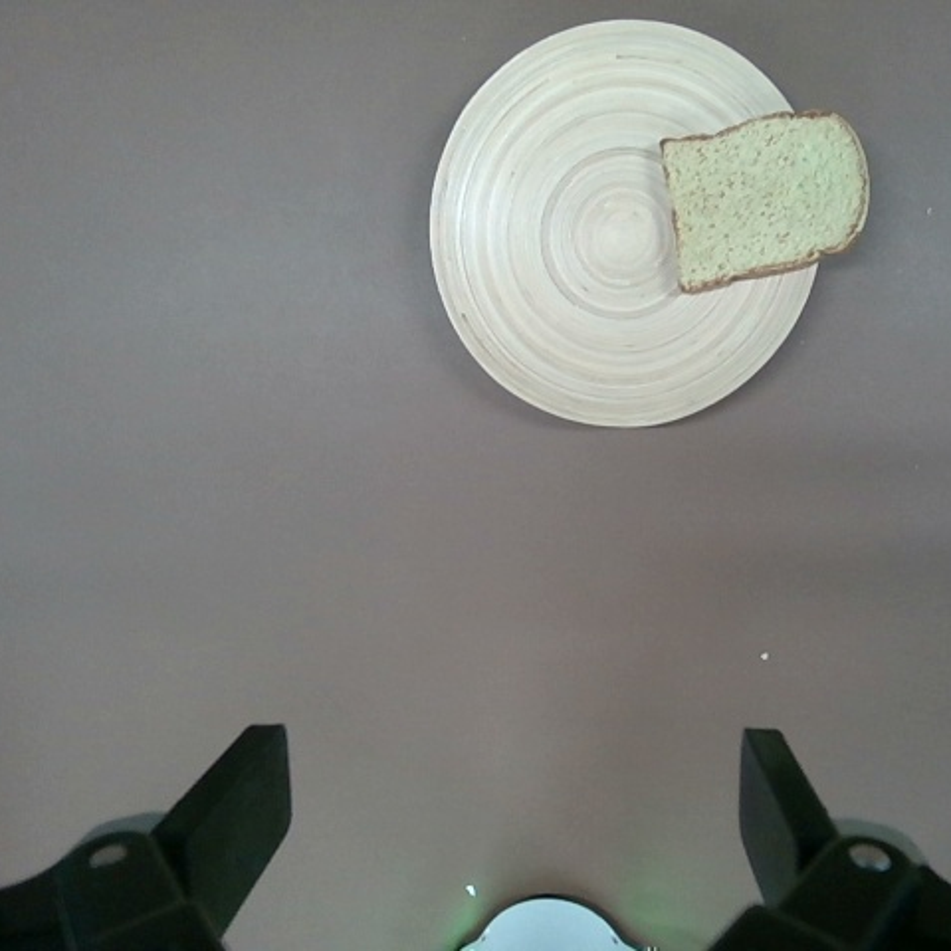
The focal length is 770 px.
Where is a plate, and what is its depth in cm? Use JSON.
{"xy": [549, 209], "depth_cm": 62.1}
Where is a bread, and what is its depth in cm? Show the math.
Pixel: (769, 193)
Edge pixels: (672, 217), (865, 173)
Span in pixels = sqrt((865 - 672)^2 + (217 - 173)^2) = 198 px
Physical span ≈ 14.2 cm
Depth = focal length * physical span / span in pixels = 770 * 14.2 / 198 = 55.2 cm
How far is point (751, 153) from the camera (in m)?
0.568
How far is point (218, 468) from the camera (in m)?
0.682
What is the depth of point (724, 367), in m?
0.621
